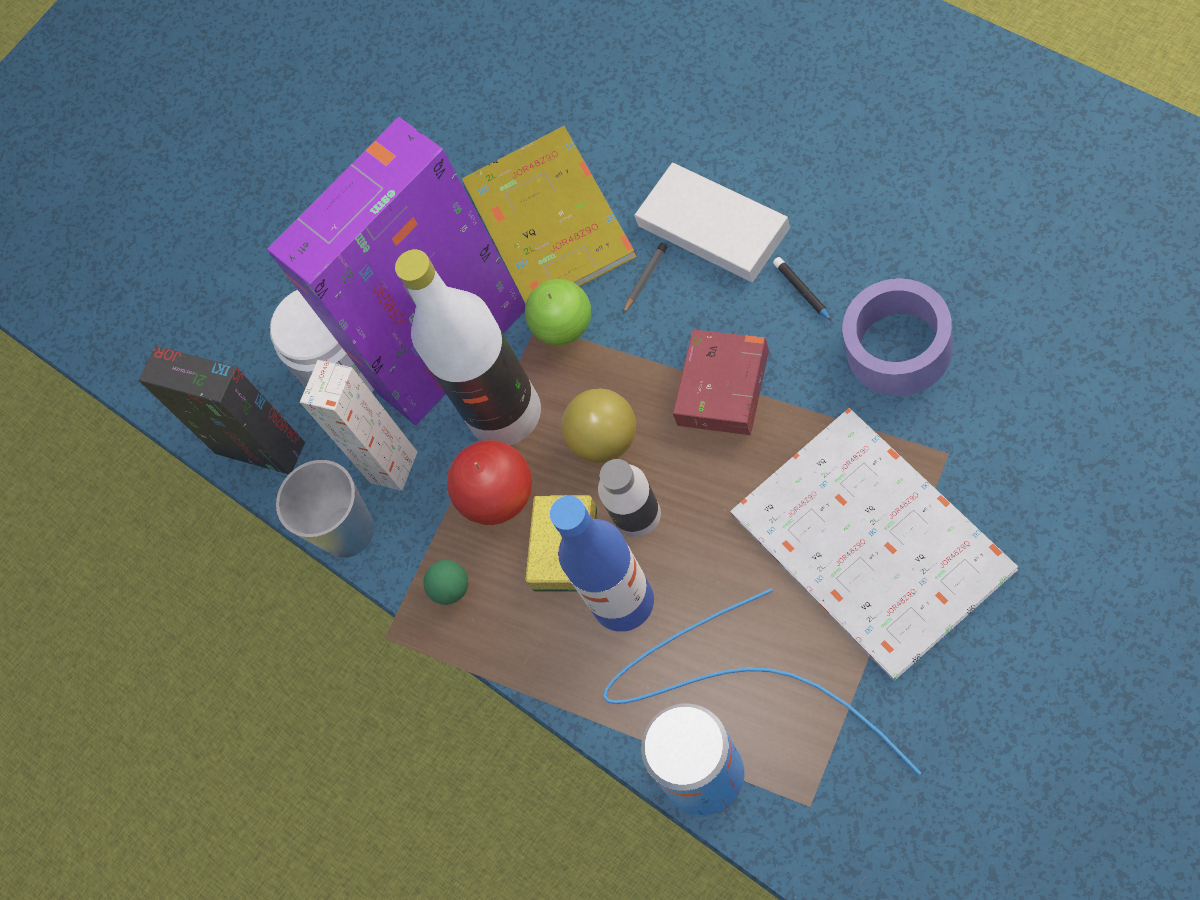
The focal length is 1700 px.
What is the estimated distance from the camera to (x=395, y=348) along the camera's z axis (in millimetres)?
1618

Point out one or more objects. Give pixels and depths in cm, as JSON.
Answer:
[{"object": "book", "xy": [873, 543], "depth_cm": 156.6}, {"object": "bottle", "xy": [468, 355], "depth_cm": 152.8}]

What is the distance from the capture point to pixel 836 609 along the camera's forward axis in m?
1.549

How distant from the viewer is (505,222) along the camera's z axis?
1.789 m

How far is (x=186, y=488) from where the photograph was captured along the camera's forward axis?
2494 millimetres

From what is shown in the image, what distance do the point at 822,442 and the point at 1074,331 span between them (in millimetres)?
262

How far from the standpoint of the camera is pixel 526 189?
1800 millimetres

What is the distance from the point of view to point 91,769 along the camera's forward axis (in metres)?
2.347

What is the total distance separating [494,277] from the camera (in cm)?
167.4

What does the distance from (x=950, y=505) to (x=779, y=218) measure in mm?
348

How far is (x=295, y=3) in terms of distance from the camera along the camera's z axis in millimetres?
1987

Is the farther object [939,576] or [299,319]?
[299,319]

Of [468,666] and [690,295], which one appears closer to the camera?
[468,666]

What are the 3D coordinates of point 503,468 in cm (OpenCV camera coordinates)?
(-9.1, 1.7, 160.9)

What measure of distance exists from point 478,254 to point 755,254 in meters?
0.280

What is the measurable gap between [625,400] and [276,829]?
94.2cm

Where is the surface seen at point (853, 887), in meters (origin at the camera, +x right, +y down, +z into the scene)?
(0.217, 0.375, 1.459)

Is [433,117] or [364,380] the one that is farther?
[433,117]
